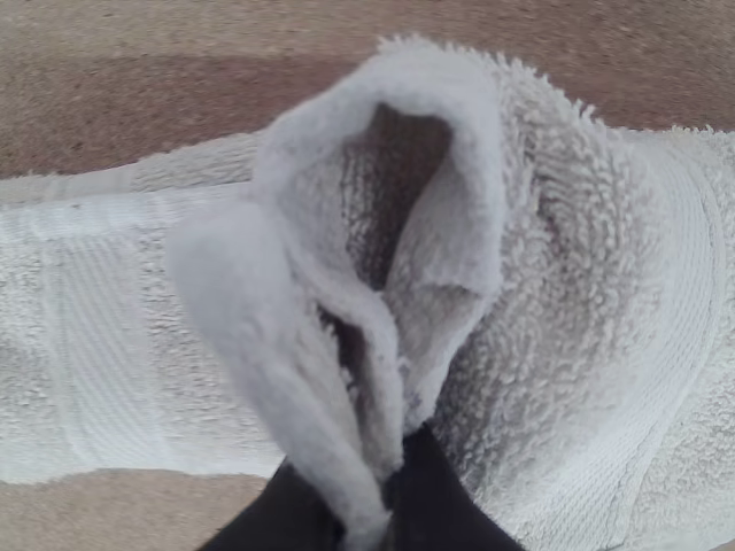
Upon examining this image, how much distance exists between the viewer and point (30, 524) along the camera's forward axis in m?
0.188

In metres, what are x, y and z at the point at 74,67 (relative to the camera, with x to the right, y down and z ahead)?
(-0.082, -0.060, 0.142)

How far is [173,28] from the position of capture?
0.141 m

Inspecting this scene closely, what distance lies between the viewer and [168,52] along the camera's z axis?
142mm

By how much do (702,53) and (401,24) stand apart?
85 mm

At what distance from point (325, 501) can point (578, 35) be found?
13.2 cm

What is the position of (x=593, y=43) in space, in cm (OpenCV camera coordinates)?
(5.7, -6.4, 14.4)

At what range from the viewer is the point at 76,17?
0.140 m

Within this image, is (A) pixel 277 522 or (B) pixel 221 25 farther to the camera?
(B) pixel 221 25

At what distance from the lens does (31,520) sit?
0.615ft

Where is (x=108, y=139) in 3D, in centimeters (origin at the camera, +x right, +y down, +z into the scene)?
(-7.1, -4.0, 15.0)

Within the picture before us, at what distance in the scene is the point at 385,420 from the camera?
84 mm

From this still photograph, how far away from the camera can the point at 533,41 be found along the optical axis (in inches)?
5.67

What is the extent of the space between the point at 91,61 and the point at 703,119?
168mm

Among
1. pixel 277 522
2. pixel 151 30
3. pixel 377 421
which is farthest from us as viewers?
pixel 151 30

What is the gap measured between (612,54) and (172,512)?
18.8 cm

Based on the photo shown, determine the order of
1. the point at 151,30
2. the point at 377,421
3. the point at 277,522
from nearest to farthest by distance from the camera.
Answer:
the point at 277,522 < the point at 377,421 < the point at 151,30

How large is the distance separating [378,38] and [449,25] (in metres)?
0.018

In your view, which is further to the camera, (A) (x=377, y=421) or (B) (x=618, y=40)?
(B) (x=618, y=40)

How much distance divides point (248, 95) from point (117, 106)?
0.036 metres

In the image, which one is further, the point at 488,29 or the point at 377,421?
the point at 488,29

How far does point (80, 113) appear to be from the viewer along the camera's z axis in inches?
5.75

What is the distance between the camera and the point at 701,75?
14.4cm
